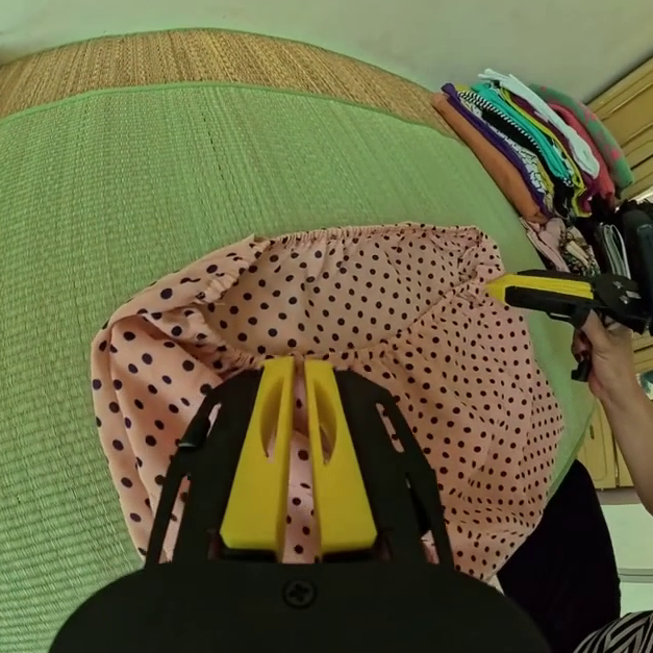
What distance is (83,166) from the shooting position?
30.0cm

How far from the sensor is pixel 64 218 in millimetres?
270

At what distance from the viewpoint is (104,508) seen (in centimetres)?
19.7

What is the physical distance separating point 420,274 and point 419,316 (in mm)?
75

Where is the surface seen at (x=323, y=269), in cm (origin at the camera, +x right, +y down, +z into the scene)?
(-0.3, -7.5, 38.4)

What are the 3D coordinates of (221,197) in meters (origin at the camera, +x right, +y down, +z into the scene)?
(-0.142, -0.186, 0.380)

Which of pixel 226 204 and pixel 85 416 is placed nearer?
pixel 85 416

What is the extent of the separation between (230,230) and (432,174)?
571 mm

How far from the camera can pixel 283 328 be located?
33.0cm

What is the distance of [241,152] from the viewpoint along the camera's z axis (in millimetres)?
424

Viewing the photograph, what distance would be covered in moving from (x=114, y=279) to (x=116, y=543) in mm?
286

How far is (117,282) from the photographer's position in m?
0.279

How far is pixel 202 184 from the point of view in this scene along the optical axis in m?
0.375

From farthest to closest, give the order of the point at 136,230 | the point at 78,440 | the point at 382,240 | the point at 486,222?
the point at 486,222, the point at 382,240, the point at 136,230, the point at 78,440

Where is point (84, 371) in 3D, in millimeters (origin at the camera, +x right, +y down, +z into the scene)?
(-246, 37, 234)

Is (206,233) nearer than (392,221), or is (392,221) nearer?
(206,233)

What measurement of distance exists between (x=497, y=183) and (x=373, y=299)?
88.9 centimetres

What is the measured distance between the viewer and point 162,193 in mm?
342

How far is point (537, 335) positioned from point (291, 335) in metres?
0.689

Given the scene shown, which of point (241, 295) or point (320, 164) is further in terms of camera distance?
point (320, 164)

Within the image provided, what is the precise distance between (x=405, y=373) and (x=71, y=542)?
1.459ft

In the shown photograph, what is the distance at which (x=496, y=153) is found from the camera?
0.852 m

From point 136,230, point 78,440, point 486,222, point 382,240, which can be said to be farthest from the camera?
point 486,222
